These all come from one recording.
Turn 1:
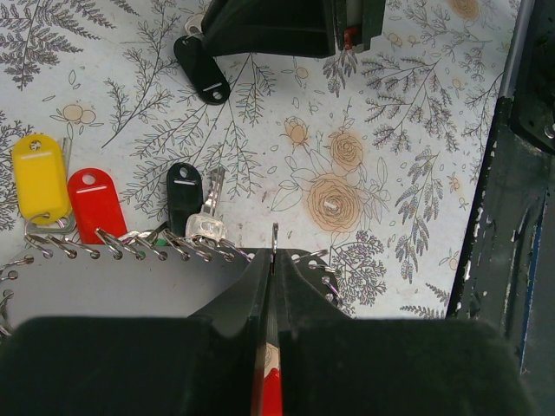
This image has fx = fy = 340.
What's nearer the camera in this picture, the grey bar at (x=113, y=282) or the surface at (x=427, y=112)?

The grey bar at (x=113, y=282).

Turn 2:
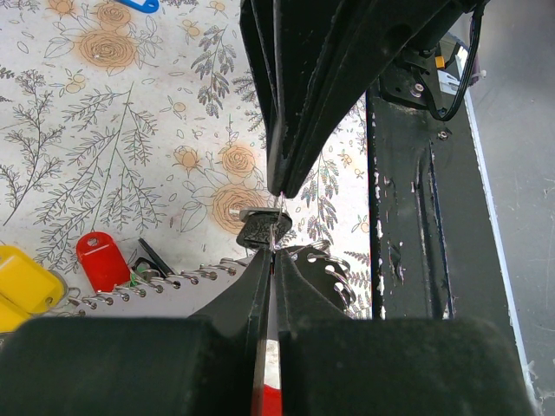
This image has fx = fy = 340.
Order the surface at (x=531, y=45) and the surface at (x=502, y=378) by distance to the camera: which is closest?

The surface at (x=502, y=378).

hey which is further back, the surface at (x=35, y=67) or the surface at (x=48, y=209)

The surface at (x=35, y=67).

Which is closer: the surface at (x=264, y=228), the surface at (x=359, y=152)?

The surface at (x=264, y=228).

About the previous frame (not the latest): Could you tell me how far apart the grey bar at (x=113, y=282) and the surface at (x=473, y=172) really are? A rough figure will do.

11 inches.

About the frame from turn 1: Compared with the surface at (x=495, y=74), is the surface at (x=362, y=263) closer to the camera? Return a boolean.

True

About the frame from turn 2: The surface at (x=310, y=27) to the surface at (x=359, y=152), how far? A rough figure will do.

9 inches.

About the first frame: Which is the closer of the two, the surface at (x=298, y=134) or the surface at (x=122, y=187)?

The surface at (x=122, y=187).

